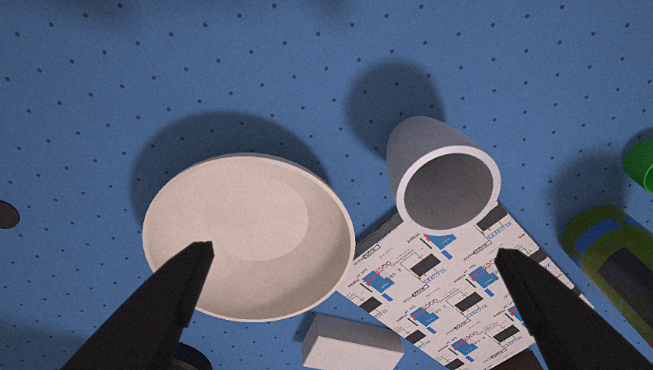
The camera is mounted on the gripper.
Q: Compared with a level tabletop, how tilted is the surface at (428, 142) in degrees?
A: 88
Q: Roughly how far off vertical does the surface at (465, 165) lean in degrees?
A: 7
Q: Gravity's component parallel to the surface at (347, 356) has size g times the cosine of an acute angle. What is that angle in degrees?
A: 90
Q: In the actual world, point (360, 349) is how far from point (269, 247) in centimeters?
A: 12
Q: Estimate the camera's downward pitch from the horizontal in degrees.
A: 60
